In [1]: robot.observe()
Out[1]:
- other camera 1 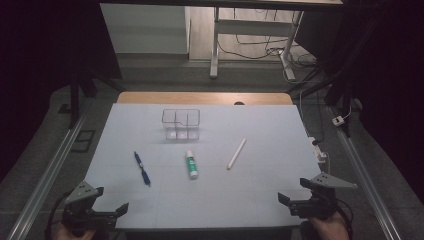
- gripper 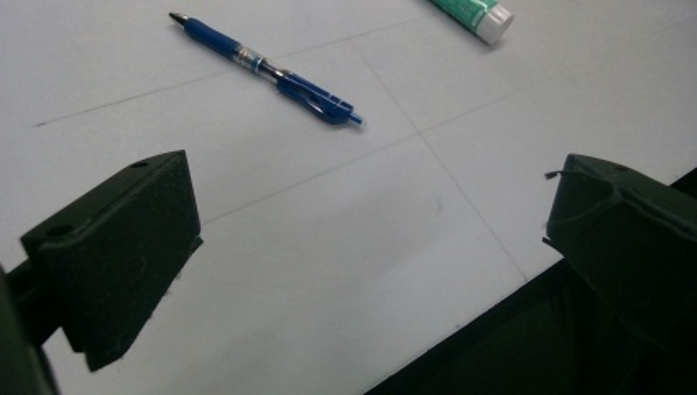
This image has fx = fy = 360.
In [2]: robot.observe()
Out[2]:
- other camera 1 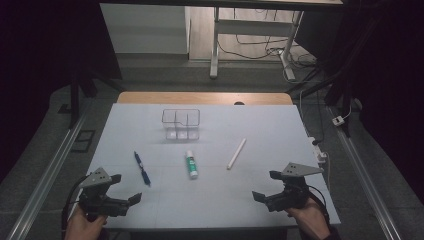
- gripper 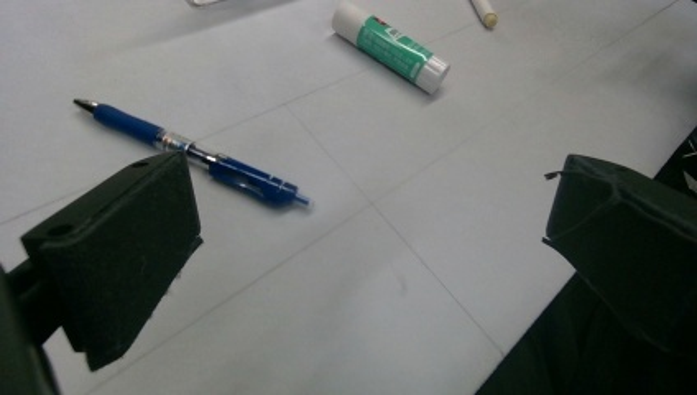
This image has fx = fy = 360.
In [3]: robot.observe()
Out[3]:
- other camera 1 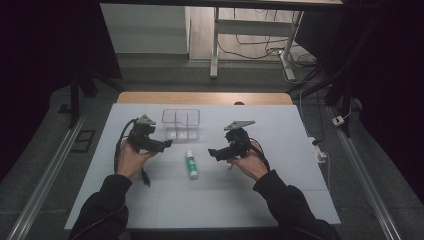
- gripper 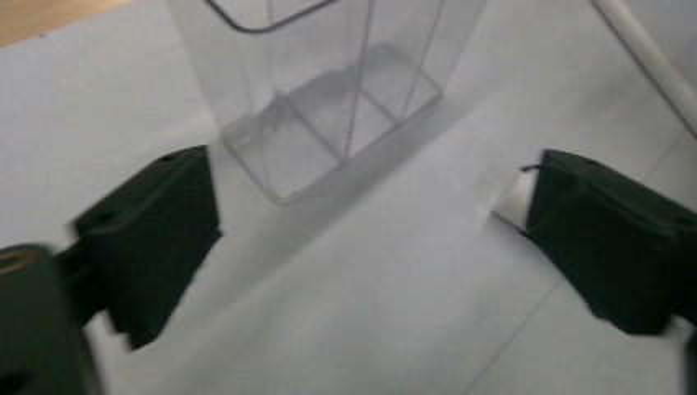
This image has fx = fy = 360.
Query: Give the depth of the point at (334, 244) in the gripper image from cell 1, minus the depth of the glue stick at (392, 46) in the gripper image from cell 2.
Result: -3.0 in
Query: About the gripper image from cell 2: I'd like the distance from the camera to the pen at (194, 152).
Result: 8.0 in
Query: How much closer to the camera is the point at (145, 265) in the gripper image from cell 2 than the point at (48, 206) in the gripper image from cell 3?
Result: 3.8 in
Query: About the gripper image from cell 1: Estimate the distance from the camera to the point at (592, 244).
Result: 3.0 in
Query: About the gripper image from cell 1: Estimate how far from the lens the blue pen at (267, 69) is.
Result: 8.9 in
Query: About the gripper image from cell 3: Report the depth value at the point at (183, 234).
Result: 3.1 in
